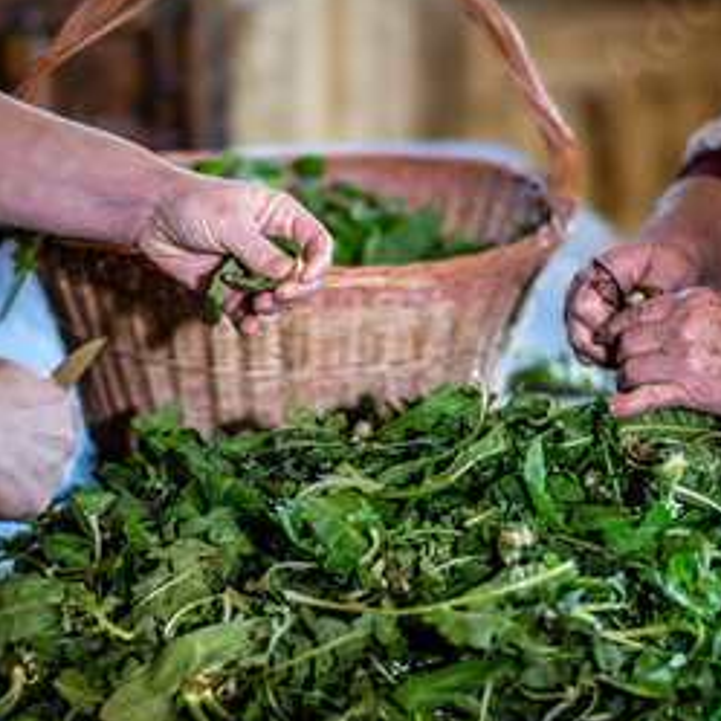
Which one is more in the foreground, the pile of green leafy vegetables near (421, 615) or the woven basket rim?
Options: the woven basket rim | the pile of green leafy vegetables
the pile of green leafy vegetables
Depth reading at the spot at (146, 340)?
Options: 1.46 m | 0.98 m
1.46 m
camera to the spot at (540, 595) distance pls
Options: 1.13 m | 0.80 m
1.13 m
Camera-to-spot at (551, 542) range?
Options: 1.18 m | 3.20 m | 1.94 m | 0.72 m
1.18 m
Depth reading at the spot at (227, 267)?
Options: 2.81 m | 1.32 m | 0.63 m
1.32 m
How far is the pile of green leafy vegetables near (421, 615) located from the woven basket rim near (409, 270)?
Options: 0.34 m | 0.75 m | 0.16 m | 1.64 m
0.34 m
